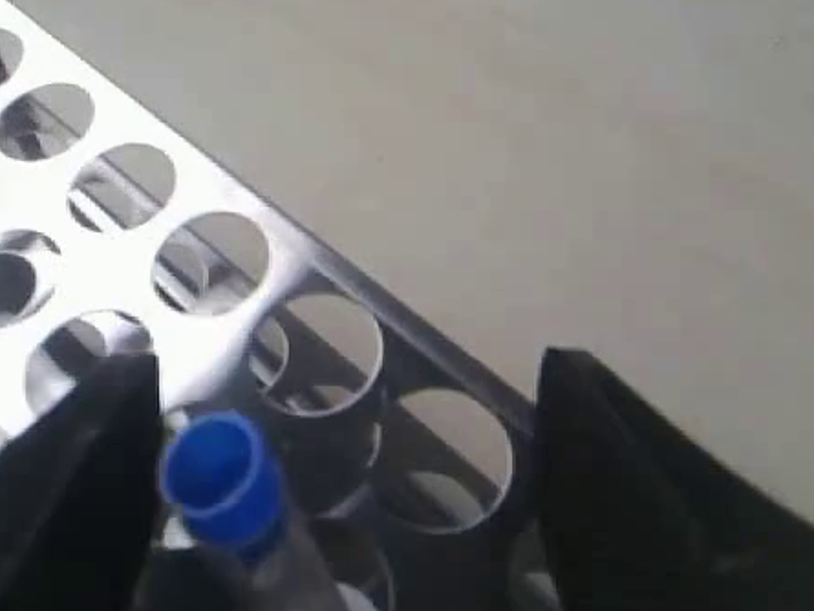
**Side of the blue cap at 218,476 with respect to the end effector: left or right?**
Easy: left.

